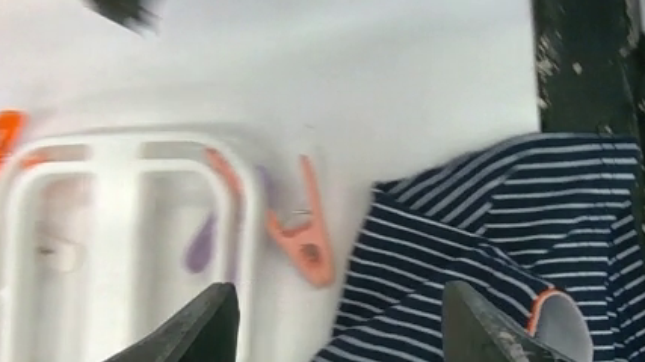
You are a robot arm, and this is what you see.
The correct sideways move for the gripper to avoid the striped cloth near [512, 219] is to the left.
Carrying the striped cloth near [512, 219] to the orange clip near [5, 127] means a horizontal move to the left in the frame.
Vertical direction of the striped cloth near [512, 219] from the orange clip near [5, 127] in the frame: down
